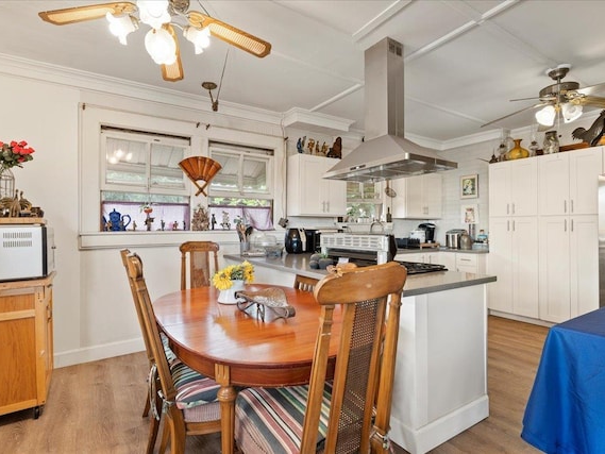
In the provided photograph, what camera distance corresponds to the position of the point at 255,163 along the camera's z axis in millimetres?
4079

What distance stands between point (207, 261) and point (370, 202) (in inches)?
109

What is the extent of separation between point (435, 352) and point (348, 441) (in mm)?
1015

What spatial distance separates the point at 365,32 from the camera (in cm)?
237

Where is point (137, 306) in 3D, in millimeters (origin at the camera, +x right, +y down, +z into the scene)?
(-693, 336, 1403)

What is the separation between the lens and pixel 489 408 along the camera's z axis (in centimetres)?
222

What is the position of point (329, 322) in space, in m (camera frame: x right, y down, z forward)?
(0.07, 0.24, 0.84)

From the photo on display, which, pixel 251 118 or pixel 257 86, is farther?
pixel 251 118

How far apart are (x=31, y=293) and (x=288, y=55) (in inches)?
98.3

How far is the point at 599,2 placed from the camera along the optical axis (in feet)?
6.83

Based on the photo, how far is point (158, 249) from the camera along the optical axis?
342cm

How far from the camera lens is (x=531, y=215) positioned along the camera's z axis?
4.12m

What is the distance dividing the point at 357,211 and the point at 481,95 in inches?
85.3

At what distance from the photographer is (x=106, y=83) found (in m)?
3.12

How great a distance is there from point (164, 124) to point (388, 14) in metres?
2.37

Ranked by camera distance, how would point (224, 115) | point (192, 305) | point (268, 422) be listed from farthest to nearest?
1. point (224, 115)
2. point (192, 305)
3. point (268, 422)

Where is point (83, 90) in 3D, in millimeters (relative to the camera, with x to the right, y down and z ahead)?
(-2006, -1247, 3053)

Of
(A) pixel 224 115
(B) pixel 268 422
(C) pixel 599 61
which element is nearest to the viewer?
(B) pixel 268 422

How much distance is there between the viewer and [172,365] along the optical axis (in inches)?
67.6

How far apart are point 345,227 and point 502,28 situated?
6.86ft

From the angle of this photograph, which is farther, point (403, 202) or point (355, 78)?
point (403, 202)

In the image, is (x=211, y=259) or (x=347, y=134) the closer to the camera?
(x=211, y=259)

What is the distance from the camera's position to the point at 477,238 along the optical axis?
503 cm
